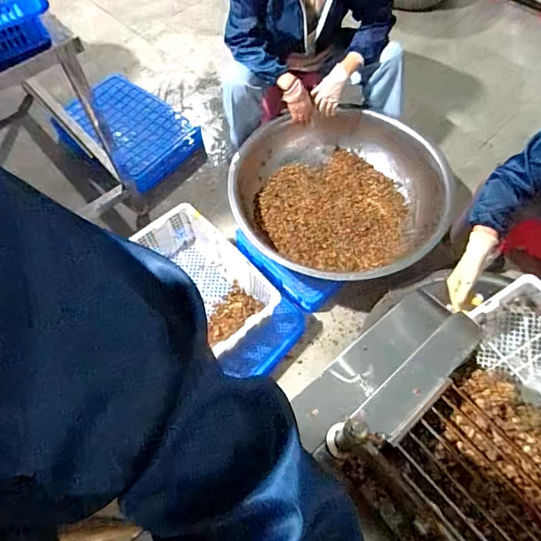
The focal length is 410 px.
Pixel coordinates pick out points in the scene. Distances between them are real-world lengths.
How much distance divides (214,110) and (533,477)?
6.022 feet

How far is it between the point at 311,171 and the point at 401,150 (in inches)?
13.65

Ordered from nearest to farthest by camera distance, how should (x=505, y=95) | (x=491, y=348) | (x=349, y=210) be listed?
(x=491, y=348) → (x=349, y=210) → (x=505, y=95)

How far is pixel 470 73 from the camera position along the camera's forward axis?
2.074 metres

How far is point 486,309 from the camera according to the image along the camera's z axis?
0.992 metres

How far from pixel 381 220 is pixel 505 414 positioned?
0.963 metres

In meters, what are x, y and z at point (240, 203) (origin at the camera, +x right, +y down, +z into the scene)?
(-0.111, -0.249, 1.527)

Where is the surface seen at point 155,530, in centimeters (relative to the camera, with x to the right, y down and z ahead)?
(-5.4, 12.3, 19.3)

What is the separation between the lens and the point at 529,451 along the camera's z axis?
1.867 ft

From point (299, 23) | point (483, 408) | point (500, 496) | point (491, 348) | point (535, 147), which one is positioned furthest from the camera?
point (299, 23)

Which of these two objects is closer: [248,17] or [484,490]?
[484,490]

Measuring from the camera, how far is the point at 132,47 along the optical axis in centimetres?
213.8

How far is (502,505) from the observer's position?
0.533 meters

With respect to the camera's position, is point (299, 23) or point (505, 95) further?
point (505, 95)

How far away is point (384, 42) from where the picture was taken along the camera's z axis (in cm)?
136.0

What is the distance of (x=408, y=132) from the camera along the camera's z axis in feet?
4.961

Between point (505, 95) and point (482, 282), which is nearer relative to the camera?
point (482, 282)

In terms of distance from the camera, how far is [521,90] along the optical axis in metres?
1.996

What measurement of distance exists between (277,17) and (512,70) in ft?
4.731

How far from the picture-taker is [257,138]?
1.537m

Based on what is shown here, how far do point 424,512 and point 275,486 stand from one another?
0.373 metres

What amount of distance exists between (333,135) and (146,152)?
0.789 metres

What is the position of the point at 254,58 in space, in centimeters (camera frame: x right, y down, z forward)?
(-5.4, -70.0, 135.0)
